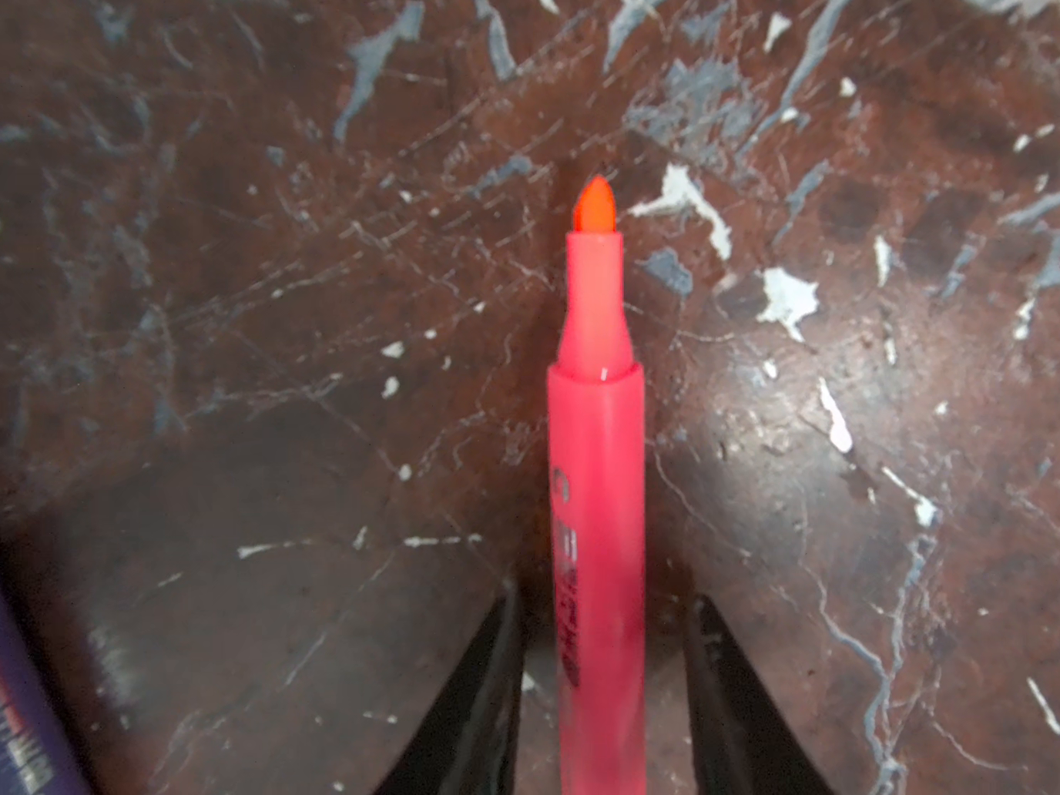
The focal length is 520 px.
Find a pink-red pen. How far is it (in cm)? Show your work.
Pixel: (598, 470)
Edge pixels: (549, 485), (645, 485)
Size in the image = 645 − 549 = 96 px
True size ≈ 1.5 cm
Distance = focal length × true size / size in the image = 520 × 1.5 / 96 = 8.1 cm
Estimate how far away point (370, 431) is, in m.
0.089
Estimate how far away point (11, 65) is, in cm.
7.5
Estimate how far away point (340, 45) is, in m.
0.076
